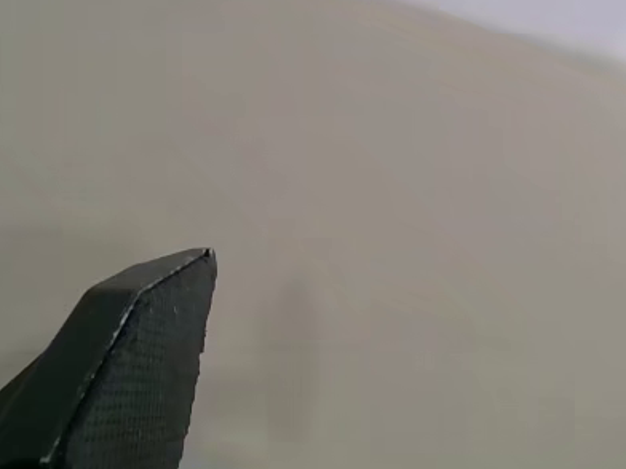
* **camera-nearest of the point at (154,418) and the point at (307,383):** the point at (154,418)
* **camera-nearest of the point at (315,303) and the point at (115,343):** the point at (115,343)
* **camera-nearest of the point at (74,410) and the point at (200,305):** the point at (74,410)
* **point-to-point distance the point at (117,281)–the point at (154,418):** 18 mm
* **distance from camera to the point at (117,281):** 81 mm
